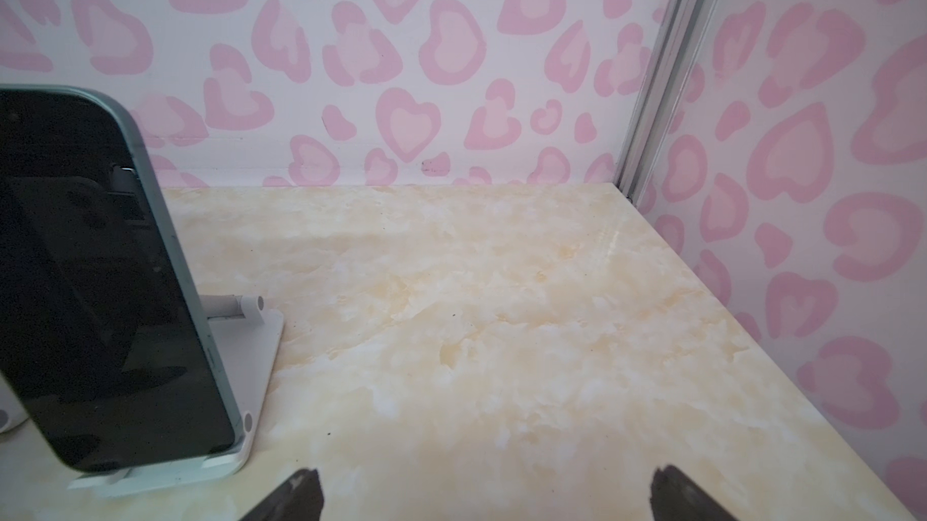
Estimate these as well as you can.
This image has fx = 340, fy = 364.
Query: To end up at the phone at pixel (109, 358), does the stand at pixel (248, 333) have to move farther from the camera or closer to it?
Result: closer
Query: To withdraw sideways from the stand at pixel (248, 333), should the gripper move to the left or to the right?
Result: right
Query: Will a move to the left bring the gripper farther from the phone at pixel (109, 358)?
Result: no
